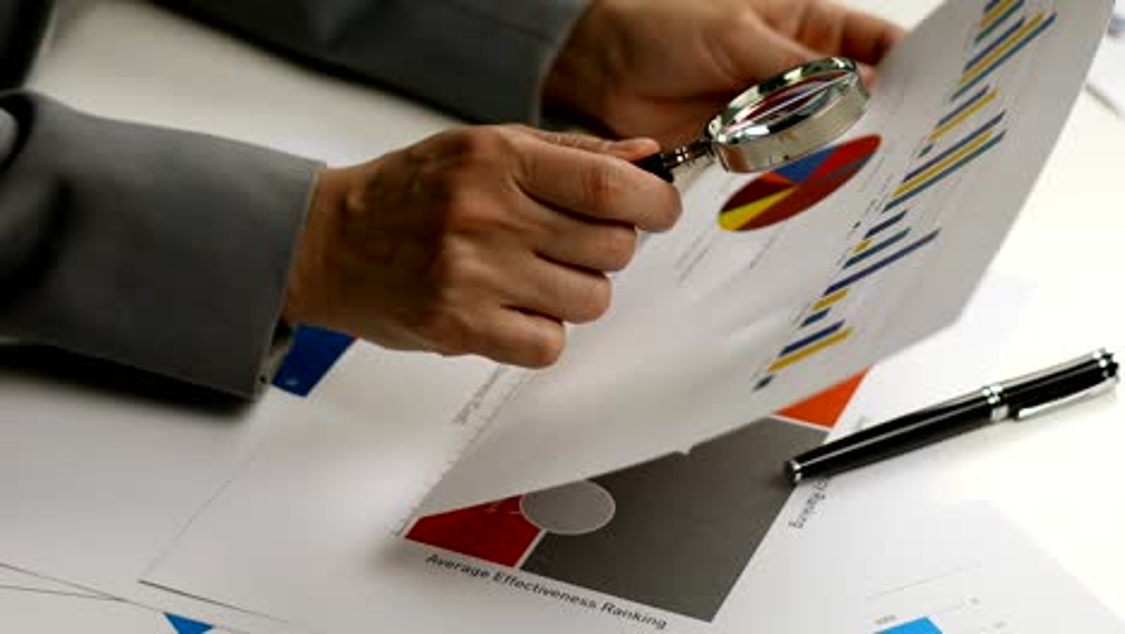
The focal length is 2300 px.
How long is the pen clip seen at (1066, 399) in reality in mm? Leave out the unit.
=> 39
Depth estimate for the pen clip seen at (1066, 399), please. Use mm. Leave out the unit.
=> 842
